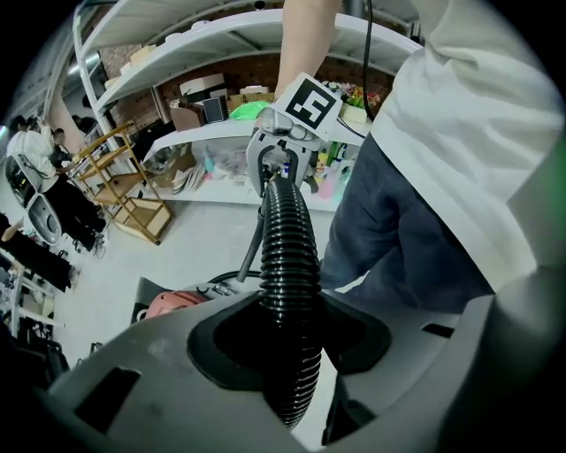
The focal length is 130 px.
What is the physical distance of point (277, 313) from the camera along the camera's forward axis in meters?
0.084

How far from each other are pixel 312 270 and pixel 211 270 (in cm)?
82.7

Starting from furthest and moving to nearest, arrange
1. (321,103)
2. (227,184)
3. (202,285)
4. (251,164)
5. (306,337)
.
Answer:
(227,184)
(202,285)
(251,164)
(321,103)
(306,337)

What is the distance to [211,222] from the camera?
3.008ft

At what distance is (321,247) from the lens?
0.835 meters

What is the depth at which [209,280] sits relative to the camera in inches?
27.45

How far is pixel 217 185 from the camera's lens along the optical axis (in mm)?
877

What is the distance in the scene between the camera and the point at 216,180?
2.946 ft

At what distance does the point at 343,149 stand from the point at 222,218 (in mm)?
921

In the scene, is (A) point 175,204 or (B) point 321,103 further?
(A) point 175,204

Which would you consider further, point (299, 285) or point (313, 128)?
point (313, 128)

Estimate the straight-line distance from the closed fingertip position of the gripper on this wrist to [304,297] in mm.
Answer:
24

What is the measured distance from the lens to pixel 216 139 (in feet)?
3.461

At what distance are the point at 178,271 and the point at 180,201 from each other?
0.663 meters

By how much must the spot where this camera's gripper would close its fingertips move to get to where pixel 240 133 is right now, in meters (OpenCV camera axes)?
(-0.205, -0.446, 0.373)

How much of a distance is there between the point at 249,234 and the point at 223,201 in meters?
0.286

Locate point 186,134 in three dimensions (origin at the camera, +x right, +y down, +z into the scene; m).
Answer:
(-0.481, -0.440, 0.475)

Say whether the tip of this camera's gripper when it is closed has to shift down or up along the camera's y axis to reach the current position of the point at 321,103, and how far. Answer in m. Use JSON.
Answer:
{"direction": "up", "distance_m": 0.214}

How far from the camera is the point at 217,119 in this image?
0.484 m

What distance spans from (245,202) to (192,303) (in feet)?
2.189

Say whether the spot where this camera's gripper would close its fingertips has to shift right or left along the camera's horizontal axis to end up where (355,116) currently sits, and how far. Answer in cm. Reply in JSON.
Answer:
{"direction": "right", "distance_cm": 35.6}

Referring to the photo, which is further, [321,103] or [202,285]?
[202,285]

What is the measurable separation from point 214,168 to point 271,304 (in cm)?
106.5

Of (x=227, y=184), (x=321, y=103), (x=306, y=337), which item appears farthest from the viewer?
(x=227, y=184)

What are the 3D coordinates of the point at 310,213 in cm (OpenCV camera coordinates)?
(17.8, -9.1, 97.9)

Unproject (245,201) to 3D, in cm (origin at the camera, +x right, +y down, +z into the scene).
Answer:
(-26.5, -15.8, 82.8)

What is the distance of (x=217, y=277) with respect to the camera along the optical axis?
2.124 ft
